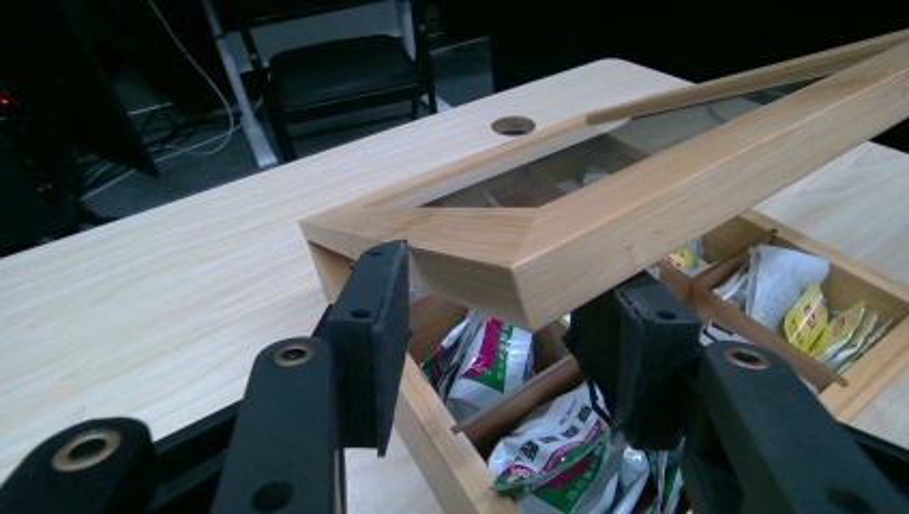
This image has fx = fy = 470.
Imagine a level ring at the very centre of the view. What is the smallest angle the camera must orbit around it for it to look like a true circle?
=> About 48 deg
